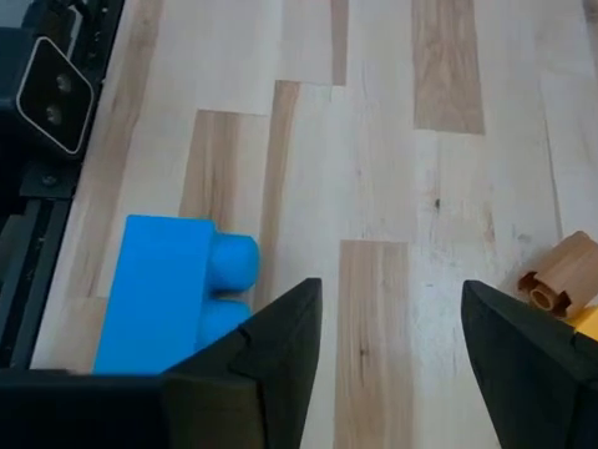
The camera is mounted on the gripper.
Tell me whether the yellow block at pixel column 594, row 323 is left or right of the end effector. -> right
How far must the jaws travel forward to reach the level of the chunky blue plastic block at pixel column 182, row 261? -> about 6.5 centimetres
Please estimate how far the yellow block at pixel column 594, row 323 lies ahead of the gripper tips along its pointing axis. -> about 6.9 centimetres
lateral offset of the chunky blue plastic block at pixel column 182, row 261 from the gripper fingers? -> 8.7 centimetres to the left
